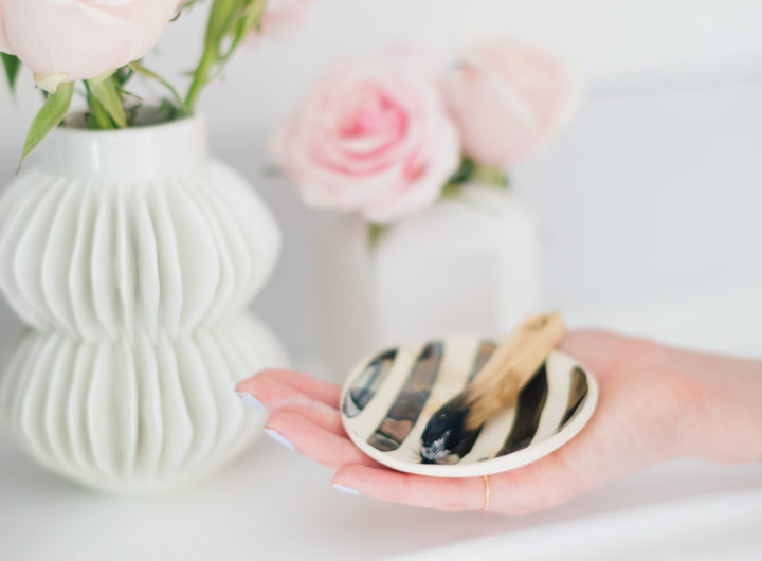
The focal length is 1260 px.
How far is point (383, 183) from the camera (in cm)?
58.7
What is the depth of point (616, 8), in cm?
74.9
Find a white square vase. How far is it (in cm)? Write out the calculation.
Pixel: (428, 274)
Endpoints: (322, 310), (538, 238)
Size in pixels = √((538 - 322)² + (310 - 238)²) = 228 px
Actual size ≈ 11.2 cm
Distance = focal length × actual size / size in pixels = 1260 × 11.2 / 228 = 61.9 cm
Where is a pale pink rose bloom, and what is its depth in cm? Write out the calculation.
Pixel: (370, 140)
Endpoints: (273, 148), (455, 133)
Size in pixels = √((455 - 273)² + (148 - 133)²) = 183 px
Actual size ≈ 8.6 cm
Distance = focal length × actual size / size in pixels = 1260 × 8.6 / 183 = 59.2 cm
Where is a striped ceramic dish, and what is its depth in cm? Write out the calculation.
Pixel: (442, 375)
Endpoints: (341, 402), (593, 409)
Size in pixels = √((593 - 341)² + (409 - 402)²) = 252 px
Actual size ≈ 10.2 cm
Distance = focal length × actual size / size in pixels = 1260 × 10.2 / 252 = 51.0 cm
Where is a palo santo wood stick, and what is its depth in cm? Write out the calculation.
Pixel: (490, 388)
Endpoints: (424, 460), (559, 314)
Size in pixels = √((559 - 424)² + (460 - 314)²) = 199 px
Actual size ≈ 8.3 cm
Distance = focal length × actual size / size in pixels = 1260 × 8.3 / 199 = 52.6 cm
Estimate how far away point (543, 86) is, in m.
0.62
